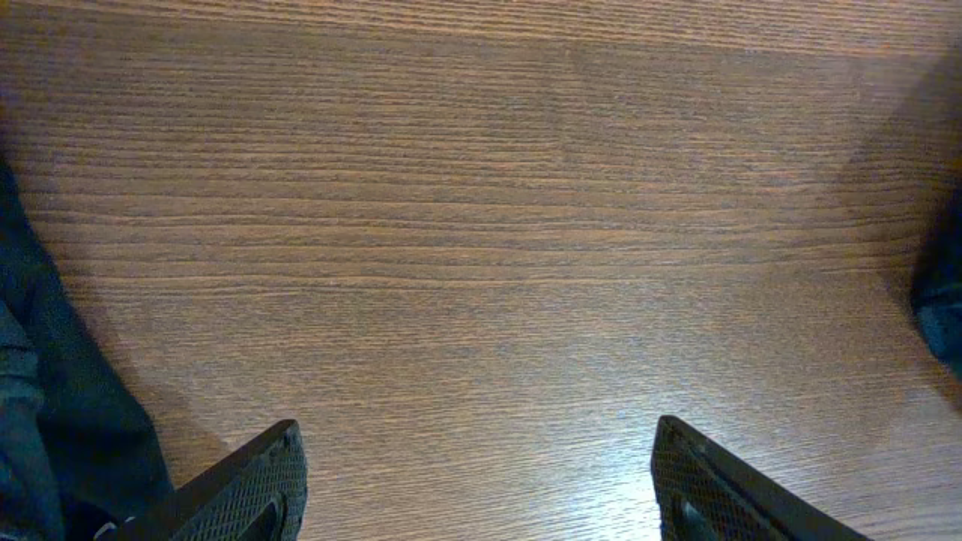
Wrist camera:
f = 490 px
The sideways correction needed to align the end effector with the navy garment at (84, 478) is 14 cm left.
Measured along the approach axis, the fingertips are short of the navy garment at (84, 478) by 5 cm.
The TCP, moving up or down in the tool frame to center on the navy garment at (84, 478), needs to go 7 cm down.
